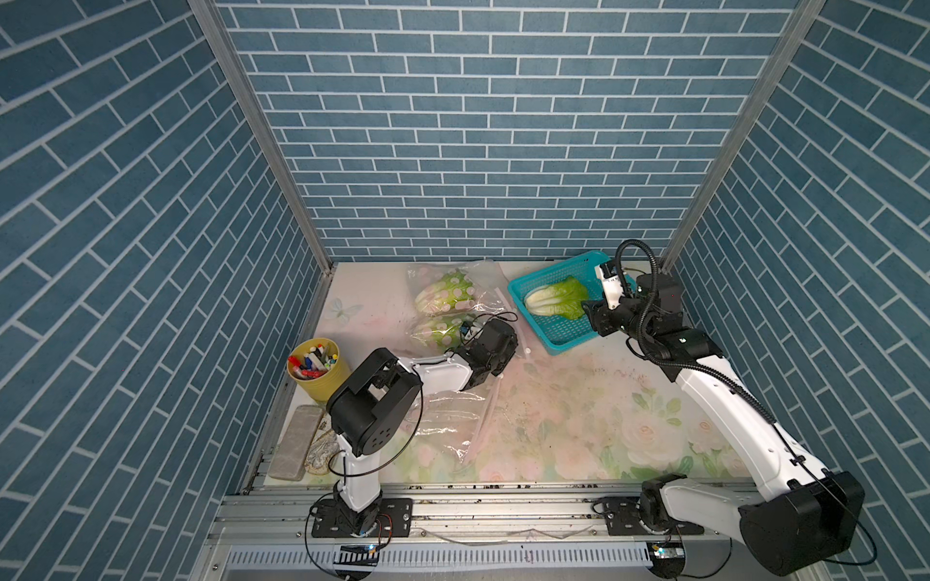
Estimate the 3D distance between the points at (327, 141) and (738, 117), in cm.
104.6
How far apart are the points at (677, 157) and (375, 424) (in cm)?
100.5
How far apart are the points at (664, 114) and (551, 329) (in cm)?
63.0
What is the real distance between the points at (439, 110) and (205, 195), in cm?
54.4
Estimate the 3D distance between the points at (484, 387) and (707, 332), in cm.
68.6
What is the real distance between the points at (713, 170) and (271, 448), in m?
1.365
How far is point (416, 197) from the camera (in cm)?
106.9
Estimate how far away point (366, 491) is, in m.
0.620
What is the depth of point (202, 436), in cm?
71.4
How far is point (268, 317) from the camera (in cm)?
94.1
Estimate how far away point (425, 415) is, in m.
0.899
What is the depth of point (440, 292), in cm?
104.6
